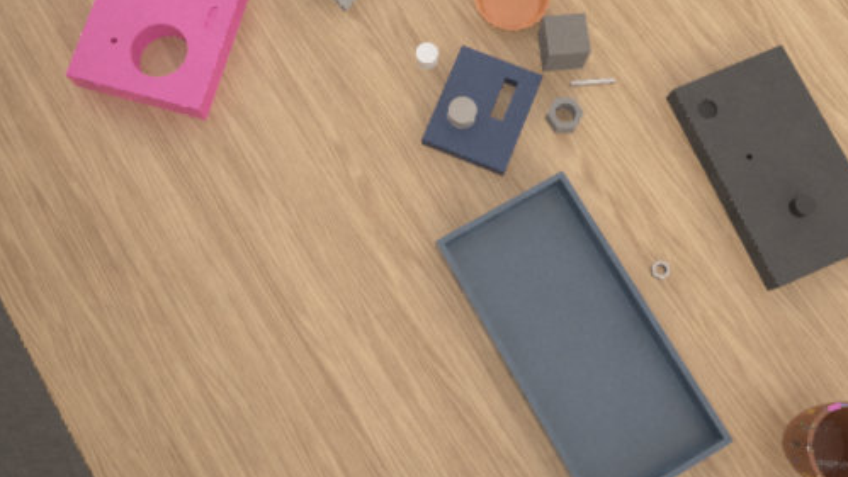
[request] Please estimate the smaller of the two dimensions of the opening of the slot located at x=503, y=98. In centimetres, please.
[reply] 1 centimeter
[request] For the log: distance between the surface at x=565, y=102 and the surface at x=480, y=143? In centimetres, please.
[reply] 8 centimeters
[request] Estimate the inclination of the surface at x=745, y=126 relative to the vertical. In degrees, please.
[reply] 90 deg
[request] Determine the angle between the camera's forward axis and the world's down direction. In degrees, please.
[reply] 11 deg
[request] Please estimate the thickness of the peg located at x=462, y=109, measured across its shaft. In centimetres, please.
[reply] 2 centimeters
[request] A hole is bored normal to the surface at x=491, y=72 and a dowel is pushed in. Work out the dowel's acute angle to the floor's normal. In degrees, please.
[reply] 0 deg
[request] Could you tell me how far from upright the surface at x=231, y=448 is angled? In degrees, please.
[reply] 90 deg
